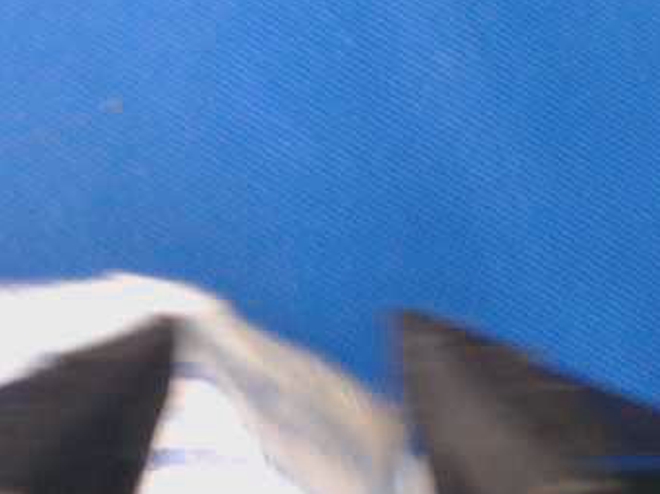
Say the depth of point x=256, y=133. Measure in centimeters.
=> ~24.5cm
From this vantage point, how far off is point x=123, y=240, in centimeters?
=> ~23.9cm
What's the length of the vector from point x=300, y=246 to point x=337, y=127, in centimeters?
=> ~2.5cm
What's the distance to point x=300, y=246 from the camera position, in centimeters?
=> ~23.9cm
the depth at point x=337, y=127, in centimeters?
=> ~24.6cm
